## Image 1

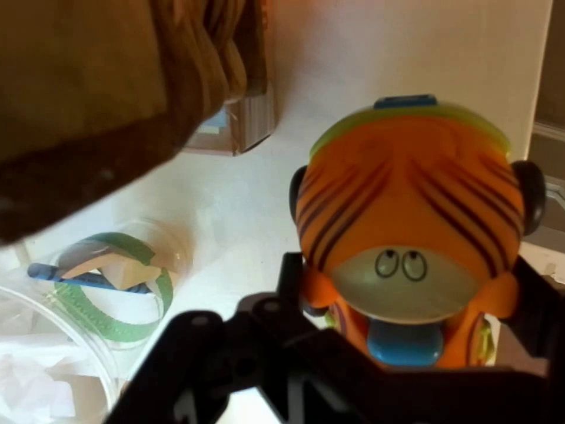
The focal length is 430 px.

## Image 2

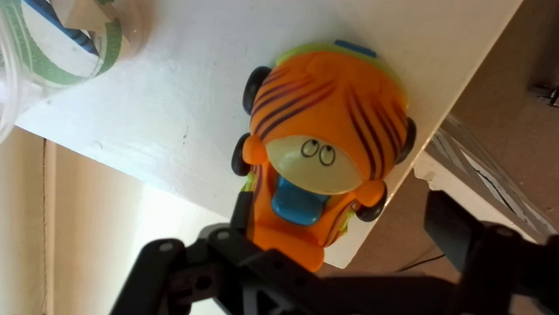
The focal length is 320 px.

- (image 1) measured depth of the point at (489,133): 13.7 cm
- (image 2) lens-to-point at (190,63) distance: 20.5 cm
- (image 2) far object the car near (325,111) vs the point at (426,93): the point at (426,93)
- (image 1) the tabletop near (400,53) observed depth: 19.8 cm
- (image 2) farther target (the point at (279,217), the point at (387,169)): the point at (279,217)
